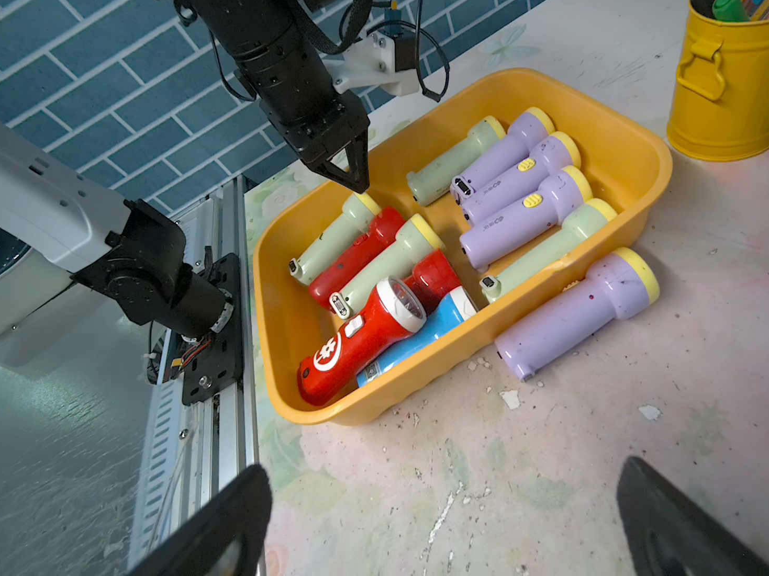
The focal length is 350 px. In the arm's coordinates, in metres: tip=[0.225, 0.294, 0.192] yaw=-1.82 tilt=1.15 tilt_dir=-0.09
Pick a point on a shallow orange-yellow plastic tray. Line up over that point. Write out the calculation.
Shallow orange-yellow plastic tray: pixel (653, 166)
Spot straight below the gripper: (523, 530)
Offset right in the picture ≈ 0.136 m
Offset up in the picture ≈ 0.209 m
Picture right, in the arm's axes = (cos(yaw), sin(yaw)) = (cos(-1.82), sin(-1.82)) = (-0.247, -0.969)
Picture up, in the arm's axes = (-sin(yaw), cos(yaw)) = (0.969, -0.247)
Move = offset right · picture right + offset up · picture up = 0.136 · (-0.247, -0.969) + 0.209 · (0.969, -0.247) = (0.169, -0.183) m
New position = tip + move = (0.225, 0.294) + (0.169, -0.183) = (0.394, 0.111) m
Distance to move = √(0.169² + (-0.183)²) = 0.249 m
Already lined up (within 0.02 m)? 0.249 ≥ 0.02, so no
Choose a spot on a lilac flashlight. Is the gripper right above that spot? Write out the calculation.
Lilac flashlight: pixel (574, 312)
Spot straight below the gripper: (523, 530)
Offset right in the picture ≈ 0.058 m
Offset up in the picture ≈ 0.121 m
Picture right, in the arm's axes = (cos(yaw), sin(yaw)) = (cos(-1.82), sin(-1.82)) = (-0.247, -0.969)
Picture up, in the arm's axes = (-sin(yaw), cos(yaw)) = (0.969, -0.247)
Move = offset right · picture right + offset up · picture up = 0.058 · (-0.247, -0.969) + 0.121 · (0.969, -0.247) = (0.103, -0.086) m
New position = tip + move = (0.225, 0.294) + (0.103, -0.086) = (0.328, 0.208) m
Distance to move = √(0.103² + (-0.086)²) = 0.134 m
Lined up (within 0.02 m)? 0.134 ≥ 0.02, so no
